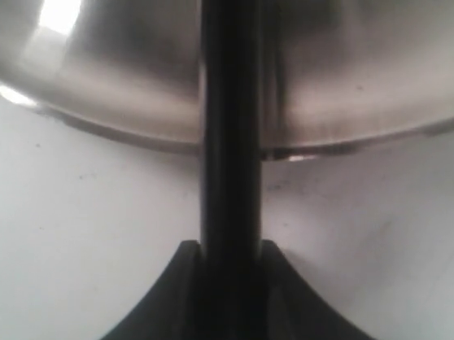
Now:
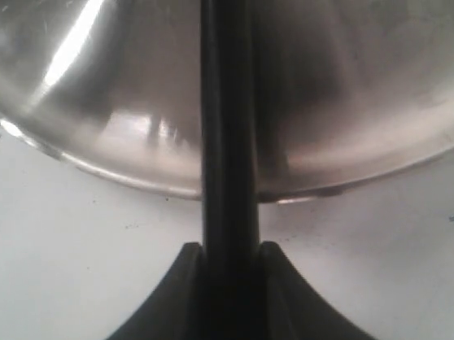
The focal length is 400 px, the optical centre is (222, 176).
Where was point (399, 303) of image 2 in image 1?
[413, 257]
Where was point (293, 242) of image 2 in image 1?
[286, 191]
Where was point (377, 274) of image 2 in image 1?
[386, 223]
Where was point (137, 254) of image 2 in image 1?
[97, 210]
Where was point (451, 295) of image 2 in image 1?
out of view
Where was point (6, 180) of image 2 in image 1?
out of view
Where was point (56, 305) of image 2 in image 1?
[10, 273]
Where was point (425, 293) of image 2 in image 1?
[445, 243]
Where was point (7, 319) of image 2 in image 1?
out of view
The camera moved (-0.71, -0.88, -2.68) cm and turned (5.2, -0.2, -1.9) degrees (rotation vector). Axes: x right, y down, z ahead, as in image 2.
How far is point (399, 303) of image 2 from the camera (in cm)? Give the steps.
Same point in image 1: (413, 257)
Lens distortion: small
Corrected for the turn = (413, 257) rotated by (-5.2, 0.2, 1.9) degrees = (416, 302)
Disparity in x = 416 - 399 = 17 px
Pixels from centre = 416 - 222 = 194 px
Depth = (focal length * move right - pixels from centre * move ahead) / disparity = (400 * (-0.71) - 194 * (-2.68)) / 17 = (-284 - (-519.92)) / 17 = 235.92 / 17 = 13.9 cm
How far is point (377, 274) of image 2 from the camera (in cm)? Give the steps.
Same point in image 1: (386, 223)
Lens distortion: small
Corrected for the turn = (386, 223) rotated by (-5.2, 0.2, 1.9) degrees = (388, 266)
Disparity in x = 388 - 377 = 11 px
Pixels from centre = 388 - 222 = 166 px
Depth = (focal length * move right - pixels from centre * move ahead) / disparity = (400 * (-0.71) - 166 * (-2.68)) / 11 = (-284 - (-444.88)) / 11 = 160.88 / 11 = 14.6 cm
